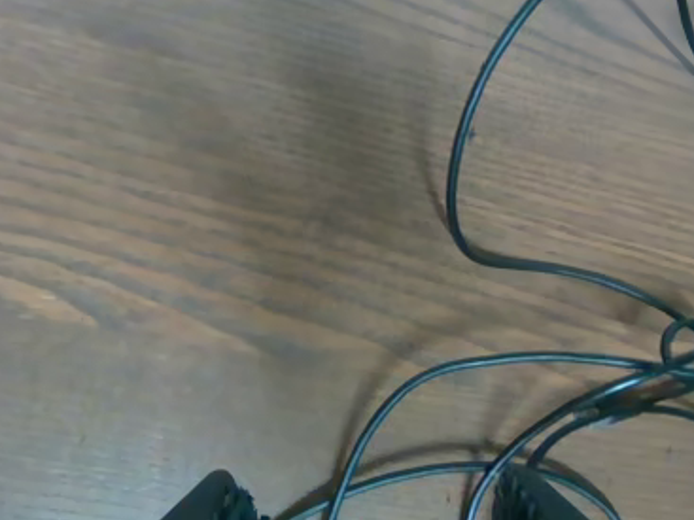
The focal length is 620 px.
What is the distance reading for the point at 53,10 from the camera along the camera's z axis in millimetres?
315

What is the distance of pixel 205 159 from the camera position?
1.006ft

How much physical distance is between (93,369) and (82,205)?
0.252 ft

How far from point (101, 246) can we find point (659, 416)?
290 mm

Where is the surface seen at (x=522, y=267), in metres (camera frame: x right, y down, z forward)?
(0.092, 0.004, 0.319)

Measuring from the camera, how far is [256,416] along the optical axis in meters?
0.28

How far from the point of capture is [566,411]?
0.989 ft

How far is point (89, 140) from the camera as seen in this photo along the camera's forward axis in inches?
11.79

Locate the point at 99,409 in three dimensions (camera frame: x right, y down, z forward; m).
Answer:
(-0.108, 0.065, 0.268)

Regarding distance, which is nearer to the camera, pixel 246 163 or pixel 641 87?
pixel 246 163

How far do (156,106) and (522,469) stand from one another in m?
0.25

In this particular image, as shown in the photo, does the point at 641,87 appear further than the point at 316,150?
Yes

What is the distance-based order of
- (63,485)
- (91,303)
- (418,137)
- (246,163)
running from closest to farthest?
(63,485)
(91,303)
(246,163)
(418,137)

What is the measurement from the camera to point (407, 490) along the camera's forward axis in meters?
0.28

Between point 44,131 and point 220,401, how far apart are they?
0.501 ft

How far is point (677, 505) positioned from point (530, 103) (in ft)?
0.75

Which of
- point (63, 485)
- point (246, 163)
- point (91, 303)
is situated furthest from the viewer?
point (246, 163)

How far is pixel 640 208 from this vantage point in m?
0.34

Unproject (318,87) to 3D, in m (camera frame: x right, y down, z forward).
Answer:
(-0.015, -0.090, 0.328)

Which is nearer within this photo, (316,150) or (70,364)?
(70,364)

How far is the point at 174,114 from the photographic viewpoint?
0.31 metres

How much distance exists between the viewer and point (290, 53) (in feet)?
1.08

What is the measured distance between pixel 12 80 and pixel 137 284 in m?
0.12
